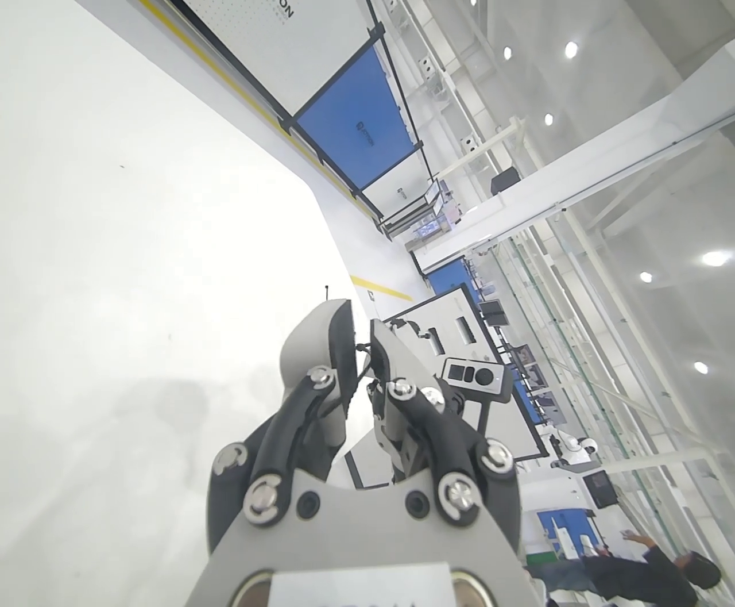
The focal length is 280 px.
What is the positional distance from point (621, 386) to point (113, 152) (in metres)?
5.372

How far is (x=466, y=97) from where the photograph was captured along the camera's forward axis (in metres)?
3.974

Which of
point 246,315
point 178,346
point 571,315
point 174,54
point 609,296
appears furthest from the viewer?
point 571,315

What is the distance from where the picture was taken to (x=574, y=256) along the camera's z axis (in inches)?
141.19

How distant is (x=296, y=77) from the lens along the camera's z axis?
1.830 metres

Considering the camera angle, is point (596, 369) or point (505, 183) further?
point (596, 369)

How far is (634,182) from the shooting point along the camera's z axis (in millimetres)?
2636

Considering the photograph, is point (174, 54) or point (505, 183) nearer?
point (174, 54)

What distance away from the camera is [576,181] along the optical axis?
2.485 metres

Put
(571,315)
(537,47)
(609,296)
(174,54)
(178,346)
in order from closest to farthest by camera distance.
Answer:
1. (178,346)
2. (174,54)
3. (537,47)
4. (609,296)
5. (571,315)

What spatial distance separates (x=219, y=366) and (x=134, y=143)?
25.3cm

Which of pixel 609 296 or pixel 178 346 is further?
pixel 609 296

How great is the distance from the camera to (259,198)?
1.429 ft

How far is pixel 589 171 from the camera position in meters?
2.401

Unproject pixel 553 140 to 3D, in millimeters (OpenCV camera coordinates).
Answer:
(2482, -2337, 3301)

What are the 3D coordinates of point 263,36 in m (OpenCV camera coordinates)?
(-0.607, -1.773, 1.571)

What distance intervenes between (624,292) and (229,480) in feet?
15.750

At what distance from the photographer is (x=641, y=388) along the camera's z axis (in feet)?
10.635

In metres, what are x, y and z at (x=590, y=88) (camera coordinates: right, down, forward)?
(2.332, -2.378, 2.520)

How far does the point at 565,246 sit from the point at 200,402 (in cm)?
466.6

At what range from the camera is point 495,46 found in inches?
135.83

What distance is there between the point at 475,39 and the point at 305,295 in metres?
5.616

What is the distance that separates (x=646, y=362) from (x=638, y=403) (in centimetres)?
67.2
